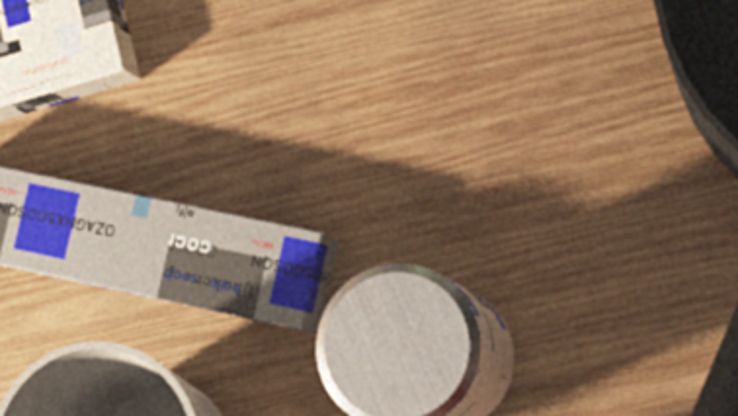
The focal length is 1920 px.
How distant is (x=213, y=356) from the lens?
896 millimetres

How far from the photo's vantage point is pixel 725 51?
863mm

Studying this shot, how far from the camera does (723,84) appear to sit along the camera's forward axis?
86.2 cm

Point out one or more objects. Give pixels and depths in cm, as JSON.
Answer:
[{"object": "can", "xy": [412, 350], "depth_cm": 75.5}]

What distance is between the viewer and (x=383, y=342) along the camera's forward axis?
757mm
